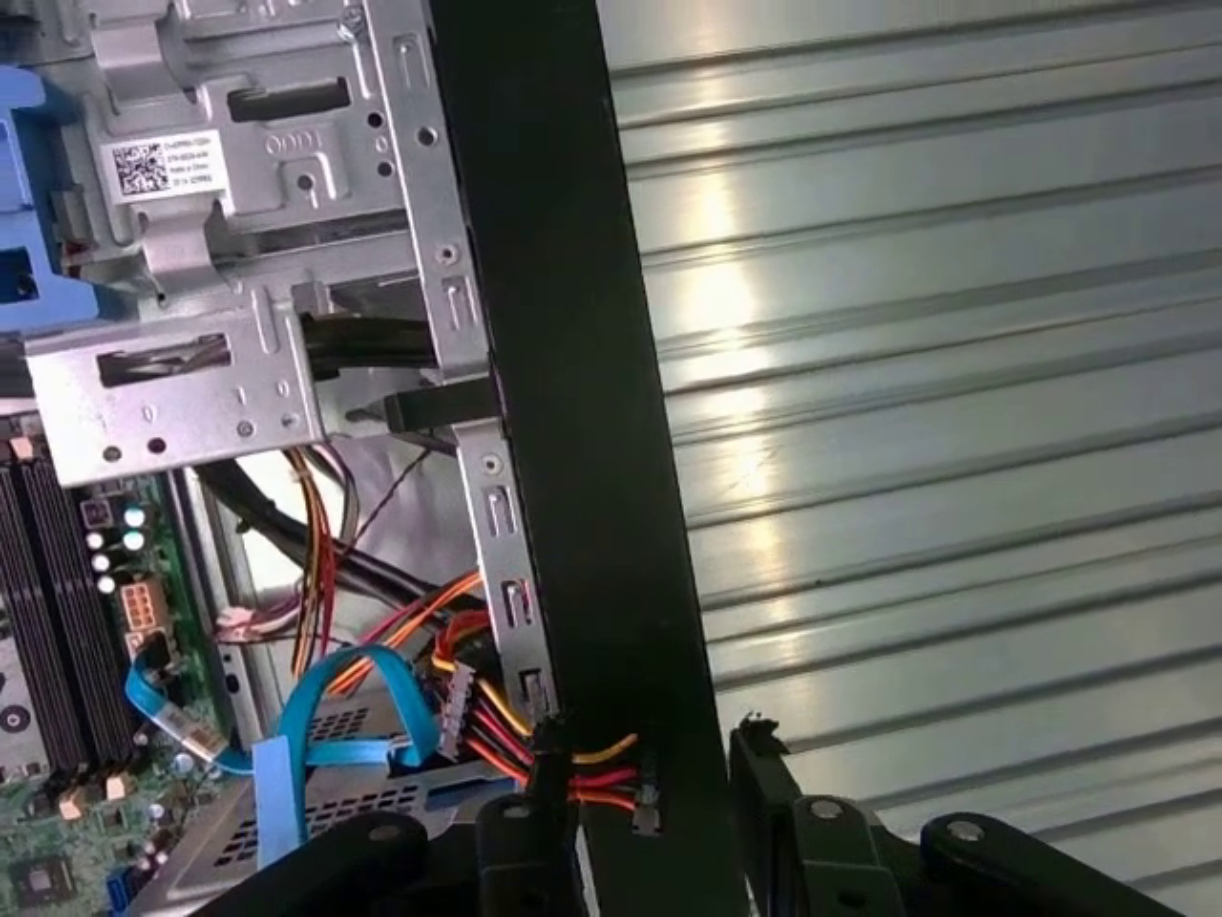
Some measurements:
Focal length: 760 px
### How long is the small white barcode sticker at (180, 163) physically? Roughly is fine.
1 inch

